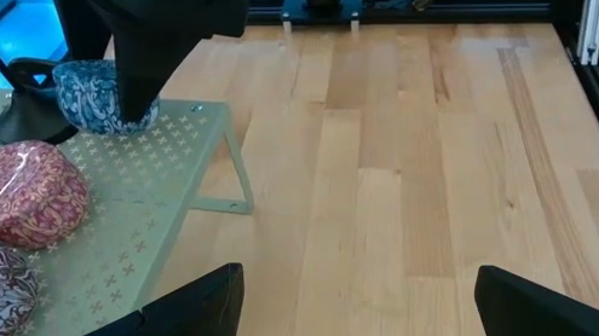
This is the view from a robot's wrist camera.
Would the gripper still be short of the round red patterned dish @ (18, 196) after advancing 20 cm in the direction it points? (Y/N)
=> N
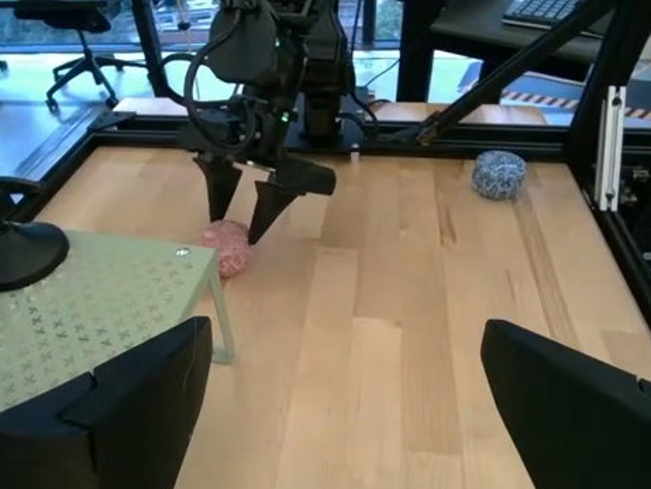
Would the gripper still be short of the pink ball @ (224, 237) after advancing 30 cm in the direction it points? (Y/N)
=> Y
